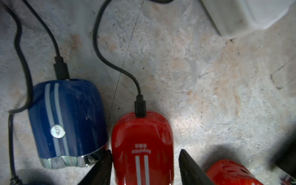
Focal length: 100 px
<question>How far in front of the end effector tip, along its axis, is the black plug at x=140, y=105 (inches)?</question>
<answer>Approximately 0.5in.</answer>
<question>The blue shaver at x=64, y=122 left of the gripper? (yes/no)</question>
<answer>Yes.</answer>
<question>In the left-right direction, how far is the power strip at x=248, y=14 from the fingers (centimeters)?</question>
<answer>Right 6.4cm.</answer>
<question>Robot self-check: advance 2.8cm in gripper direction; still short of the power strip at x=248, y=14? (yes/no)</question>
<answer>No.</answer>
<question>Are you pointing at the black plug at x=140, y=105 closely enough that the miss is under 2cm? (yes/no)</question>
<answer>No.</answer>
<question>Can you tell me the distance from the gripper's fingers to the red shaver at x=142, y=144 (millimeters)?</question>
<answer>Approximately 24mm.</answer>
